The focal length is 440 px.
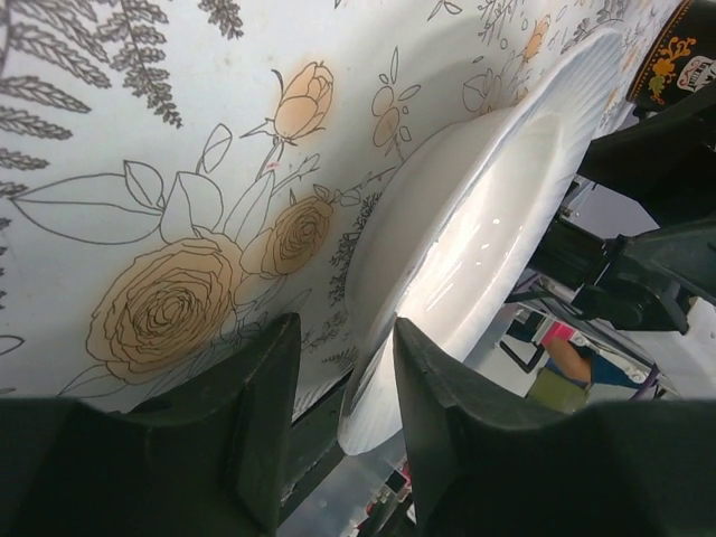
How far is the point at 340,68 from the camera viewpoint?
0.10m

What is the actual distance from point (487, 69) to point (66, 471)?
177 millimetres

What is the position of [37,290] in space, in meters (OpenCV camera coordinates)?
(-0.053, 0.003, 0.074)

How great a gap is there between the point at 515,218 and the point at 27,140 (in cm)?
21.2

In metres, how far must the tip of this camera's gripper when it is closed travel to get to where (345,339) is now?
0.06

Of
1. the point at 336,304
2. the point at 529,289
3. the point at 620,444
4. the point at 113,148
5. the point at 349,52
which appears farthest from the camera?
the point at 529,289

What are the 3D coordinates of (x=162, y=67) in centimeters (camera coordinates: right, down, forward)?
(-3.0, -3.3, 7.1)

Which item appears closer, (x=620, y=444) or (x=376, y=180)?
(x=620, y=444)

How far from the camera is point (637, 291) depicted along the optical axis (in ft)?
1.27

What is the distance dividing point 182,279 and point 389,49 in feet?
0.26

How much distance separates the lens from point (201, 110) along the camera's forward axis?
81mm

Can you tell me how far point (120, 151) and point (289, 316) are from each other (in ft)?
0.26

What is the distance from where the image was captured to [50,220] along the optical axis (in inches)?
2.76

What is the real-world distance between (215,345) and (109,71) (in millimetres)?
78

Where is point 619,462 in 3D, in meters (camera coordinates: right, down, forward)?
(0.020, 0.014, 0.031)

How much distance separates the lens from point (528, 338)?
5.194ft

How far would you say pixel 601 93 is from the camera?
0.569 ft

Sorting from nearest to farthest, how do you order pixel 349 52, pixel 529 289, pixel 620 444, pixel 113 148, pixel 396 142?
pixel 620 444
pixel 113 148
pixel 349 52
pixel 396 142
pixel 529 289

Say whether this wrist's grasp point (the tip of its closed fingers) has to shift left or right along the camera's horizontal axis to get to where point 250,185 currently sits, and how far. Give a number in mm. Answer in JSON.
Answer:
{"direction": "left", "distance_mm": 21}

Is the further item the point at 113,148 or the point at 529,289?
the point at 529,289

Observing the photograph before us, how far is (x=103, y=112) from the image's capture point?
0.07 m

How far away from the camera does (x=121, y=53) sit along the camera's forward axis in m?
0.07

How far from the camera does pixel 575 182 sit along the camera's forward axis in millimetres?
471

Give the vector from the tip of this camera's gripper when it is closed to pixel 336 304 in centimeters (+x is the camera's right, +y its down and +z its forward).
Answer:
(-0.4, -0.5, 2.5)

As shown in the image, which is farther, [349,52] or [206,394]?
[349,52]

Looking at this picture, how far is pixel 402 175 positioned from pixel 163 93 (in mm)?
91

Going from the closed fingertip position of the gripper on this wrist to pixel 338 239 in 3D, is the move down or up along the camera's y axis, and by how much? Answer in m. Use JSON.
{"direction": "up", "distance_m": 0.029}
